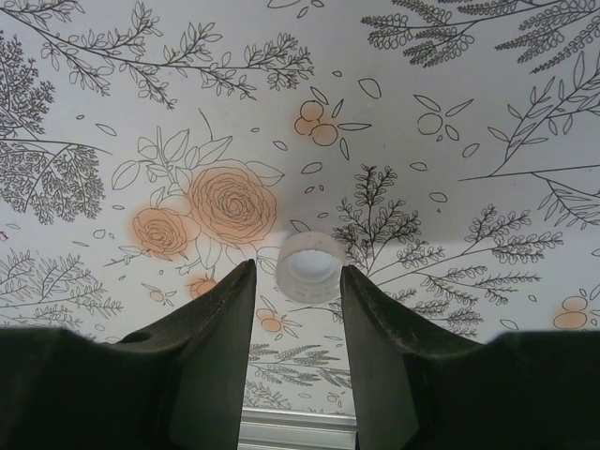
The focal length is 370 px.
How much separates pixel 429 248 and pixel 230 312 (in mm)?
94

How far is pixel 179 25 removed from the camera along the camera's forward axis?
0.124 meters

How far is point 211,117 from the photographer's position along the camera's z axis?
0.457 feet

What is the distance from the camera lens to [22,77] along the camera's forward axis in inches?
5.64

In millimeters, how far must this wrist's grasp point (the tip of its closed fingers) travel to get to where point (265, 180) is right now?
39

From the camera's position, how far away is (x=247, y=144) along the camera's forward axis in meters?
0.143

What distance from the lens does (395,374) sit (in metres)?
0.061

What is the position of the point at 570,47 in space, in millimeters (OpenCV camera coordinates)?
(80, -53, 109)

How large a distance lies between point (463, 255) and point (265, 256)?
0.086 metres

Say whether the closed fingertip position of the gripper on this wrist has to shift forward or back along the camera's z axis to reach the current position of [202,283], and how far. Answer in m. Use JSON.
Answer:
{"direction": "forward", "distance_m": 0.038}

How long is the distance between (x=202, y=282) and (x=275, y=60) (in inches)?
4.47

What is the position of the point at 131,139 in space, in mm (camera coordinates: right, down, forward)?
(-70, -35, 150)

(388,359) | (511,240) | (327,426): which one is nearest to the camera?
(388,359)

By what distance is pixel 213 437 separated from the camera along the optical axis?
0.081m

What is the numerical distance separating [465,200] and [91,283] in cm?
19.3

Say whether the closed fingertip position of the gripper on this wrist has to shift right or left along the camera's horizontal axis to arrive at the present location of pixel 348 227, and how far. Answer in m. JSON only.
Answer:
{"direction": "right", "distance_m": 0.021}

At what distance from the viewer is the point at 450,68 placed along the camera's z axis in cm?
11.7

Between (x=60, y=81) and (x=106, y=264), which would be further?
(x=106, y=264)

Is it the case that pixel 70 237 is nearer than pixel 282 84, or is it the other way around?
pixel 282 84

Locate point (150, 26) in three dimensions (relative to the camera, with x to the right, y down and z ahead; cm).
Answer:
(-5.2, -6.8, 12.5)

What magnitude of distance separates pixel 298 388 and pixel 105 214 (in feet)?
0.481

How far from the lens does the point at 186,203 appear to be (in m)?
0.162

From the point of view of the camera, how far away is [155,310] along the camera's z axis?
0.673ft

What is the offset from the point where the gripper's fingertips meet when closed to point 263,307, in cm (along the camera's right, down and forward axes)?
(-1.8, 2.4, 4.0)

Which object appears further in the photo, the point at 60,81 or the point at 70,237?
the point at 70,237

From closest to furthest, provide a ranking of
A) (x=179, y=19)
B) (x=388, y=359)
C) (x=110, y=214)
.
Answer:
(x=388, y=359) → (x=179, y=19) → (x=110, y=214)

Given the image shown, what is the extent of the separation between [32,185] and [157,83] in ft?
0.289
